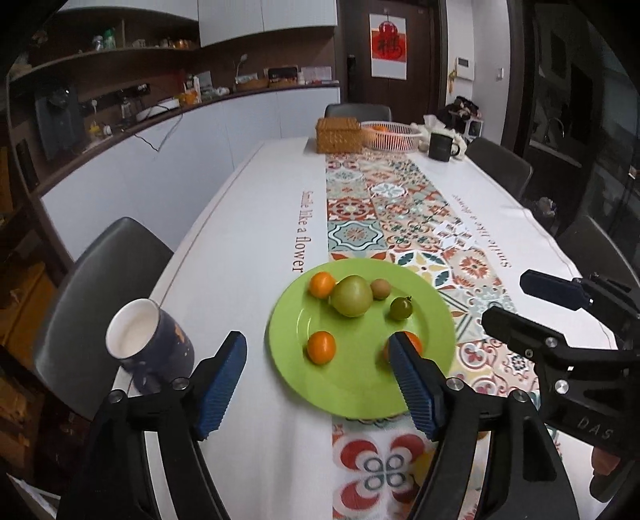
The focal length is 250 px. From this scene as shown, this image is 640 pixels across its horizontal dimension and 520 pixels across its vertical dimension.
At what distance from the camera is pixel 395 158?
29.49 inches

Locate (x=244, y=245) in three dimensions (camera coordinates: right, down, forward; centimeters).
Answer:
(-13.0, -4.7, 42.4)

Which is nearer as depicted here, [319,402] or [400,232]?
[319,402]

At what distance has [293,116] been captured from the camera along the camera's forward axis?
156.4 cm

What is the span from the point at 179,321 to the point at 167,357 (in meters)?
0.110

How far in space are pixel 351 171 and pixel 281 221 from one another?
31.2 centimetres

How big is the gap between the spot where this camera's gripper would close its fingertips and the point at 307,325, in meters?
0.163

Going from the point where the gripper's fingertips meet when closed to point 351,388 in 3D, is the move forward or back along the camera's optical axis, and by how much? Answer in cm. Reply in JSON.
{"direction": "forward", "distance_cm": 9.8}

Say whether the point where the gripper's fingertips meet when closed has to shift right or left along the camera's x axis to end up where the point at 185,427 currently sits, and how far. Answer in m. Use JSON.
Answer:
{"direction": "left", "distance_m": 0.041}

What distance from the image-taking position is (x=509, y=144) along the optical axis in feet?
4.063

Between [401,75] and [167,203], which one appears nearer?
[167,203]

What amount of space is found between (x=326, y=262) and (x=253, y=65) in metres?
2.065

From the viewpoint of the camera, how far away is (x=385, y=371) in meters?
0.242

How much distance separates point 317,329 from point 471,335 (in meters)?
0.202

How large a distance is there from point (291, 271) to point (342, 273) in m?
0.080

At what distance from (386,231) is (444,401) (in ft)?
1.289

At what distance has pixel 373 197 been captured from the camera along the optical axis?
530 millimetres

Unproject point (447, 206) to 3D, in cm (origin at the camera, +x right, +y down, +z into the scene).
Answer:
(30.2, -15.2, 50.3)

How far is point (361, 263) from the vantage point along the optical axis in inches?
13.59

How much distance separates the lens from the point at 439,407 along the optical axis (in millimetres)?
67

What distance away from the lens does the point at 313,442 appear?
0.197 m

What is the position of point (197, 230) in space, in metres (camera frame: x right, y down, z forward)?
(-0.255, -0.089, 0.476)

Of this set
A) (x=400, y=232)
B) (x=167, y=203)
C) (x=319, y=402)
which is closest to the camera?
(x=319, y=402)

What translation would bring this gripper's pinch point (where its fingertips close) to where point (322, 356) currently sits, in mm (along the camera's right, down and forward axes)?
(6, 51, 110)

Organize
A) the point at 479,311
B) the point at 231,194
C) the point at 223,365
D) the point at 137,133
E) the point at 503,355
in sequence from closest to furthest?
the point at 223,365, the point at 503,355, the point at 479,311, the point at 231,194, the point at 137,133

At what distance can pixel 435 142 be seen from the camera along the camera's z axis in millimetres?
716

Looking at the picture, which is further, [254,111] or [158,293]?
[254,111]
